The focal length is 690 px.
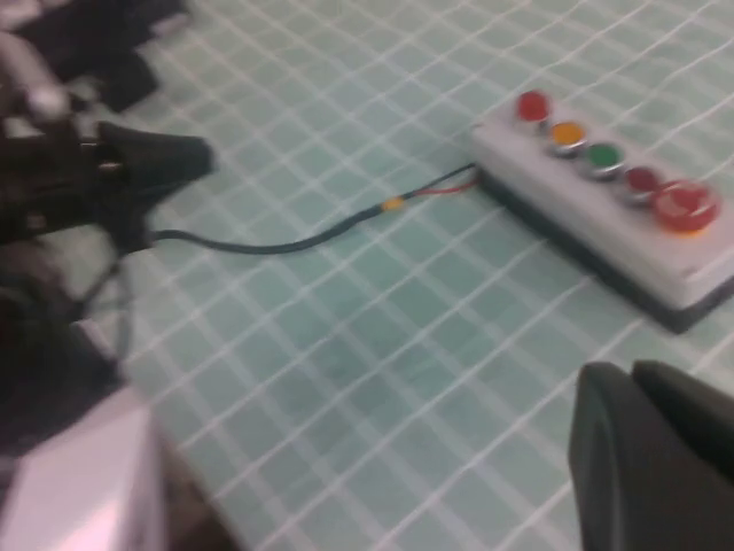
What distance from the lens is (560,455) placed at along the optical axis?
35.1cm

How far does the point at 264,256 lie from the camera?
0.481 metres

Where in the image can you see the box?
(607, 218)

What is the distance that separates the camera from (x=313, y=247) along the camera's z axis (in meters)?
0.477
